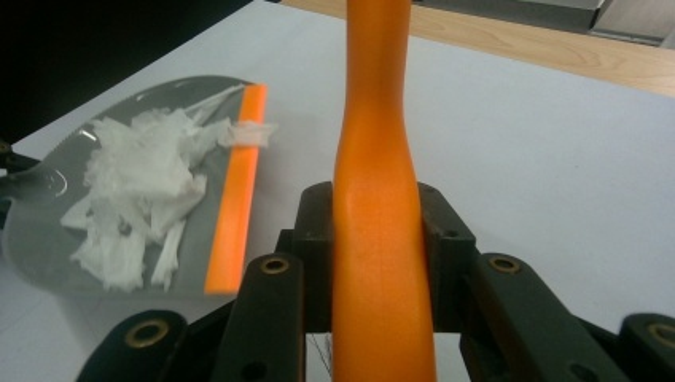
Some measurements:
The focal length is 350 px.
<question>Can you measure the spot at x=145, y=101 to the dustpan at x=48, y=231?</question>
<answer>11.4 centimeters</answer>
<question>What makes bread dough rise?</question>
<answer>yeast</answer>
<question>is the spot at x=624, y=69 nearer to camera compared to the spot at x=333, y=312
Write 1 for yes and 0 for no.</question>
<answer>0</answer>
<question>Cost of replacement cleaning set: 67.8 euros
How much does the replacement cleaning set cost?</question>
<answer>67.8 euros</answer>
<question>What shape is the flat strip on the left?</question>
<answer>long, thin and straight</answer>
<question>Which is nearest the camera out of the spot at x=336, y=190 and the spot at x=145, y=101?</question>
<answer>The spot at x=336, y=190</answer>
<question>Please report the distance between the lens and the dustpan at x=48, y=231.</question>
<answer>22.4 centimeters</answer>
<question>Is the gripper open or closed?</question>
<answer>It is closed on the thing it is holding.</answer>
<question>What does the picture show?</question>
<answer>A black gripper holds an orange handle over a white surface, with a grey dustpan full of crumpled white scraps on the left.</answer>
